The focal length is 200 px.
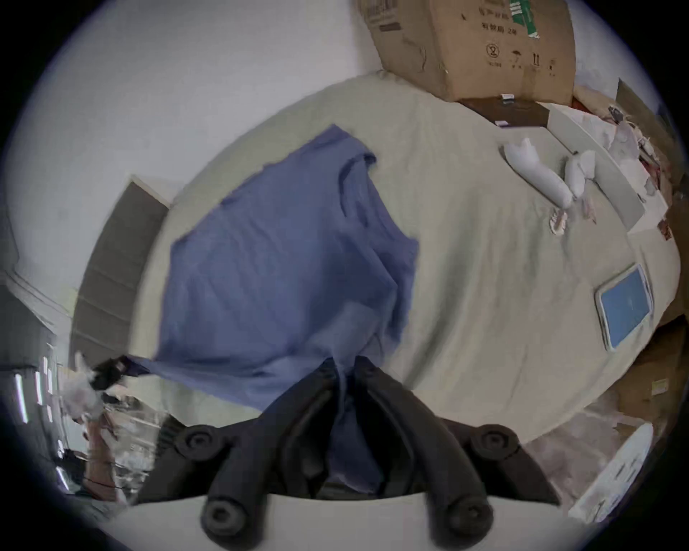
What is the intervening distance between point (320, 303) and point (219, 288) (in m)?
0.217

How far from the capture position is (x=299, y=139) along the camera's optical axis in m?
0.462

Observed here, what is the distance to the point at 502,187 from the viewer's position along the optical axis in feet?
0.675

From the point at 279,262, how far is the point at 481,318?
0.269 meters

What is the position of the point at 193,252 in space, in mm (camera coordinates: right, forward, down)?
(-390, 432, -60)

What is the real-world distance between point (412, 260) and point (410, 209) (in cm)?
7.4

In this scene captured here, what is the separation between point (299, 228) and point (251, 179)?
0.276m

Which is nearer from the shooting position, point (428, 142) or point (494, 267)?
point (494, 267)

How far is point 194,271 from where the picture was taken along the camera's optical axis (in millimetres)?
393

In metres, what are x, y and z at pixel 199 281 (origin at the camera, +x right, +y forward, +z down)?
(-0.312, 0.367, 0.011)

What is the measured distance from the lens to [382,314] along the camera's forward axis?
203mm

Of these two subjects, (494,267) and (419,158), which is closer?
(494,267)

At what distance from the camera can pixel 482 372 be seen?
152mm

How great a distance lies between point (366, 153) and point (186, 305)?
1.577 ft

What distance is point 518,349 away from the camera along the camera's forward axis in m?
0.145

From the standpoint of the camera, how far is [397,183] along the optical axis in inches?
10.59

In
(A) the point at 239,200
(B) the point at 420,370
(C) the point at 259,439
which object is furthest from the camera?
(A) the point at 239,200

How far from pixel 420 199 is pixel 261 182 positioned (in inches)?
13.87

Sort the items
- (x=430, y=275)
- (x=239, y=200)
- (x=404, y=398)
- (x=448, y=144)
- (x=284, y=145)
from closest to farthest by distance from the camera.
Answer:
(x=404, y=398)
(x=430, y=275)
(x=448, y=144)
(x=239, y=200)
(x=284, y=145)

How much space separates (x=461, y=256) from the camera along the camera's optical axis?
19.8 centimetres

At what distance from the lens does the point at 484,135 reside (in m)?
0.248

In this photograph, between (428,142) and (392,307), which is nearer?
(392,307)

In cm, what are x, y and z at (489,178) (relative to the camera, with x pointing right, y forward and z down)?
(20.4, 21.8, -13.7)
